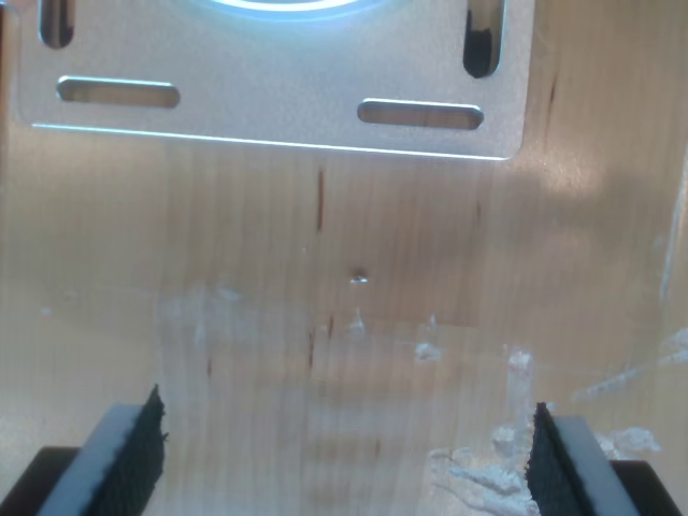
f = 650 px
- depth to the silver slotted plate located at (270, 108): 0.167 metres
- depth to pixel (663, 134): 0.169 metres
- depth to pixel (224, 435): 0.182 metres
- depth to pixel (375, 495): 0.181 metres
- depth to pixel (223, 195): 0.175 metres
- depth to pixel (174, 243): 0.177 metres
